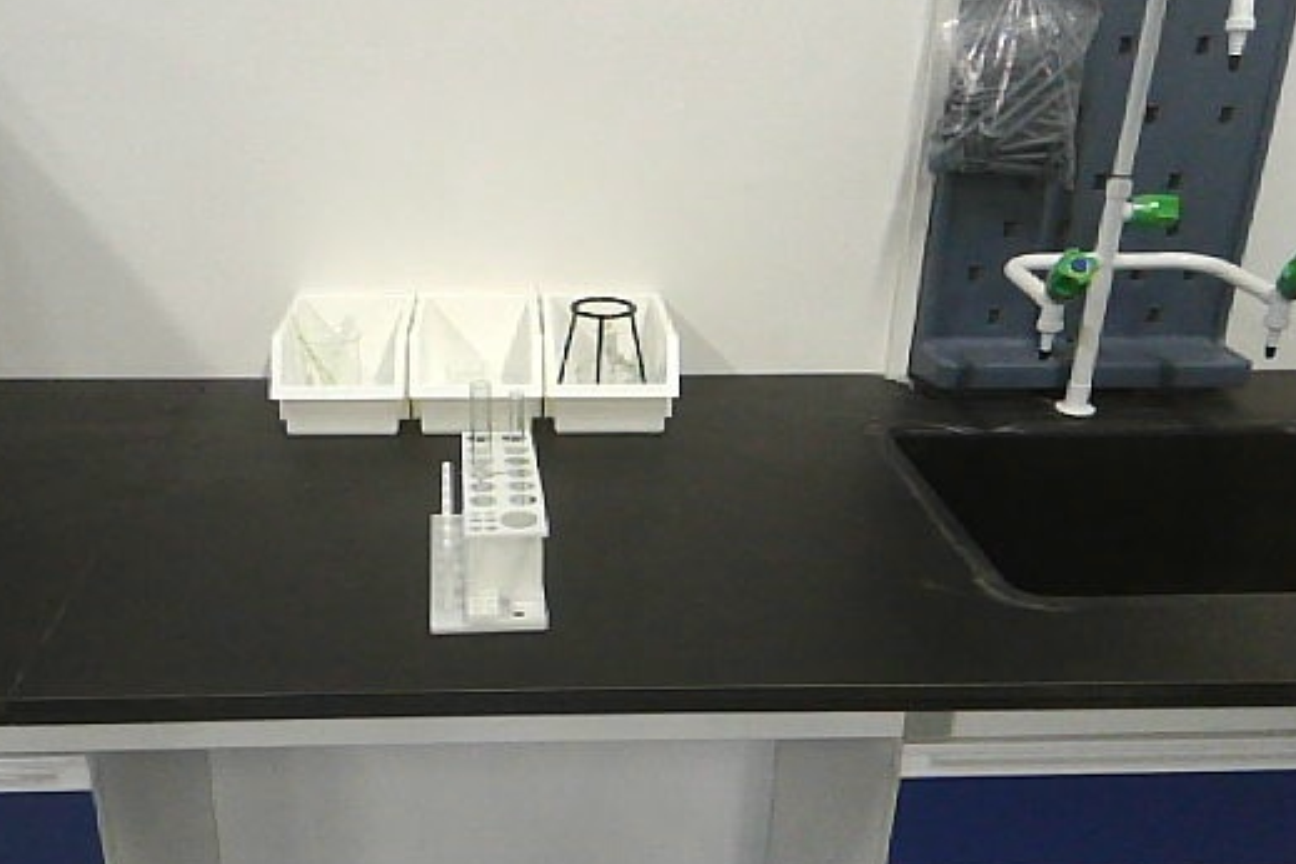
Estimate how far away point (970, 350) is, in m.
1.572
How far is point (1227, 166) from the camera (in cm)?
147.7
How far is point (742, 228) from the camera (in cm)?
155.1
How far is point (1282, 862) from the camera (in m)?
1.061
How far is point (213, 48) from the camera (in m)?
1.466
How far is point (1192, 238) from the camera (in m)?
1.553
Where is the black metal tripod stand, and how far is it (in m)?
(590, 308), 1.573 m
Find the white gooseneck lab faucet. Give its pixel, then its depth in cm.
(1062, 273), 124.8 cm
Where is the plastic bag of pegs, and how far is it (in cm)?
(1020, 18), 143.8 cm
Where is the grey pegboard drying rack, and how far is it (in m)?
(1207, 118), 1.462 m
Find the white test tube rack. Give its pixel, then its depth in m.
(488, 560), 1.053 m
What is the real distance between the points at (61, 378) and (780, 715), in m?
1.101
